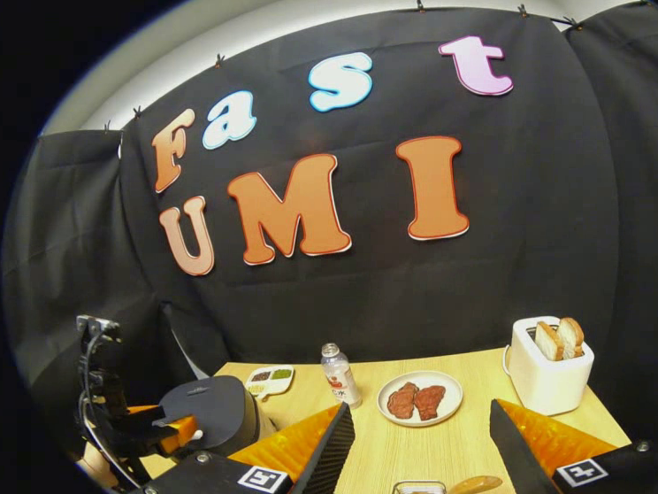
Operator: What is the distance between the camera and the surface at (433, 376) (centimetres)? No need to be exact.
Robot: The surface at (433, 376) sits about 58 cm away.
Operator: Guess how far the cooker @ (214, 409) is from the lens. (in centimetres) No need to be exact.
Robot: That's 37 cm.
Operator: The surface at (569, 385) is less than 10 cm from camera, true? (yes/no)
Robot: no
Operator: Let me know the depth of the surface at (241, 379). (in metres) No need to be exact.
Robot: Depth: 0.85 m.
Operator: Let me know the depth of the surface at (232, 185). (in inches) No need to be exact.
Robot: Estimated at 33 in.
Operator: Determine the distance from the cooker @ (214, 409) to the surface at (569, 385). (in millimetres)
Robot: My estimate is 604 mm.
